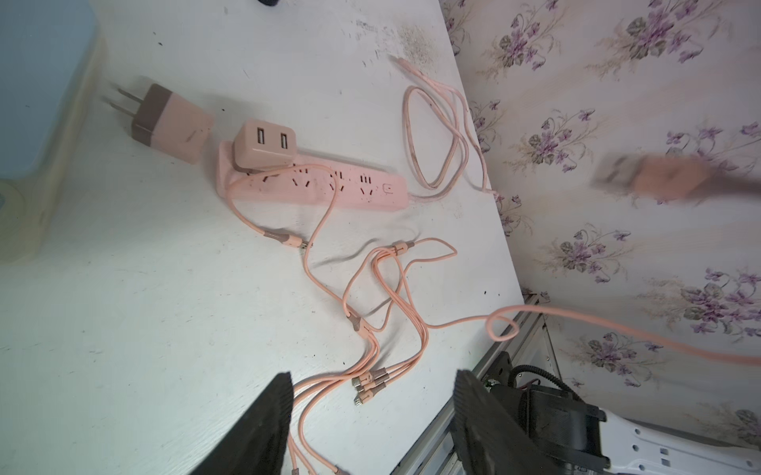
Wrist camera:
tool tip to the power strip seen at <320, 185>, in tool frame
left by 2 in; up by 0 in; forward by 8 in

